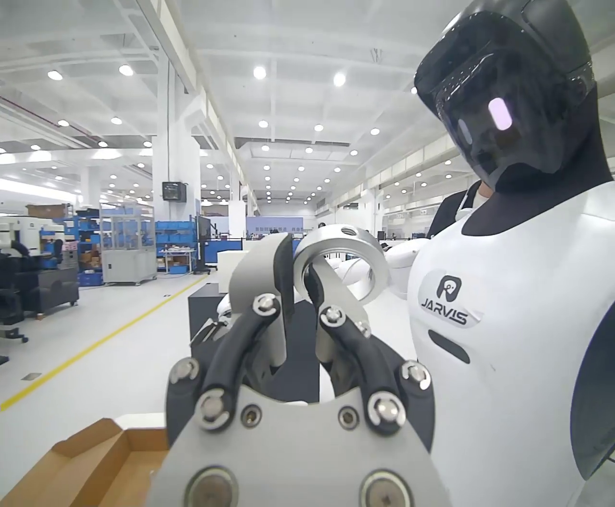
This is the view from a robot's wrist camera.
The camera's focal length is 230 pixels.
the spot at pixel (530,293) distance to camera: 200 millimeters
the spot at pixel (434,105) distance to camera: 311 millimeters
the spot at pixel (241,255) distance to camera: 1315 millimeters
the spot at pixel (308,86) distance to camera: 5357 millimeters
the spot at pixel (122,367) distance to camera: 2101 millimeters
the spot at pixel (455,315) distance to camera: 257 millimeters
